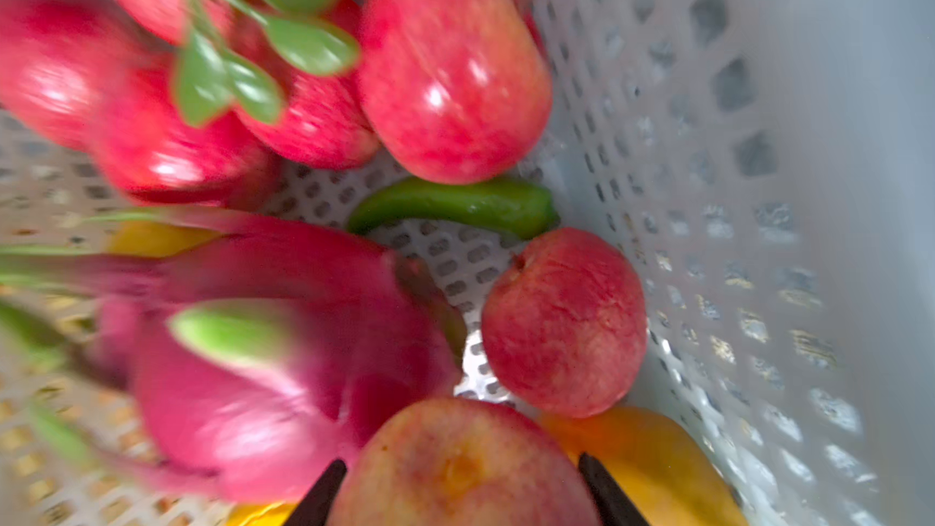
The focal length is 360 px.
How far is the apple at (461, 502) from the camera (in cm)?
7.2
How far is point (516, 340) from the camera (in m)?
0.10
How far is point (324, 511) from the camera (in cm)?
7.6
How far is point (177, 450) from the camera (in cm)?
9.9
